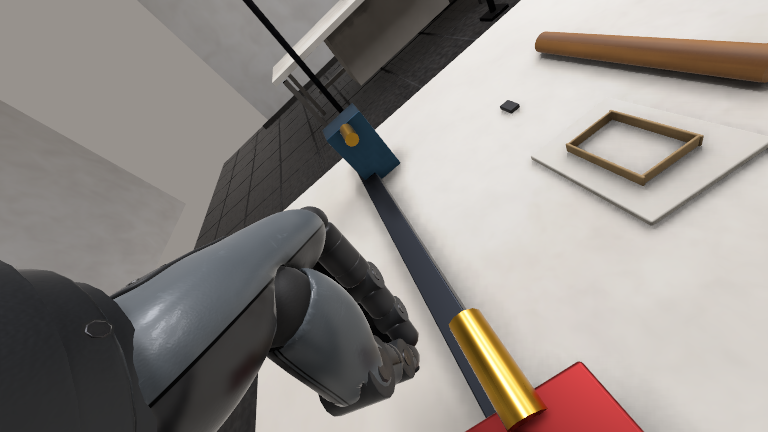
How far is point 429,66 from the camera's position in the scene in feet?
8.634

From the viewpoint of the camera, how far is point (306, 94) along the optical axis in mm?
3472

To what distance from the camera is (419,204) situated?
18.33 inches

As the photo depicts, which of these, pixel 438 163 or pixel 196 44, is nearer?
pixel 438 163

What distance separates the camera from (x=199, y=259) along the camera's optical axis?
0.072 m

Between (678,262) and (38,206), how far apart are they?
5977mm

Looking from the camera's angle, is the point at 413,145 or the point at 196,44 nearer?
the point at 413,145

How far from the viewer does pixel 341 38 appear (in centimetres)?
274.1

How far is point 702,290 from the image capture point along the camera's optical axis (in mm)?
219

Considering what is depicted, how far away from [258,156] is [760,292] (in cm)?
506.2

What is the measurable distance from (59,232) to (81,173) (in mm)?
1351

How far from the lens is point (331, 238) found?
137 millimetres

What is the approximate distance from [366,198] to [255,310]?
50.6cm

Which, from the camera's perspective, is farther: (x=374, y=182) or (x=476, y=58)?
(x=476, y=58)

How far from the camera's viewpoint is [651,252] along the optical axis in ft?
0.822

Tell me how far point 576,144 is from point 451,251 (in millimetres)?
206

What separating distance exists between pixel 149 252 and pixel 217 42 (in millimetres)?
3634

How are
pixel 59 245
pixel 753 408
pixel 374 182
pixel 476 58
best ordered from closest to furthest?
pixel 753 408, pixel 374 182, pixel 476 58, pixel 59 245

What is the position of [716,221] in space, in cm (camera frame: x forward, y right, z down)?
(23.7, 28.9, 0.5)

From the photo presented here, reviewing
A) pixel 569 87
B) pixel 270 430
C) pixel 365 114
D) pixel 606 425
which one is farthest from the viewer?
pixel 365 114

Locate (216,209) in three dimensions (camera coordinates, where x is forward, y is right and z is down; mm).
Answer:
(4233, -2603, -101)

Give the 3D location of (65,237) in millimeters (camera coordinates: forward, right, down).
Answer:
(3675, -4297, 290)

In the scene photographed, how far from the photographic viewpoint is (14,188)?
11.726 ft
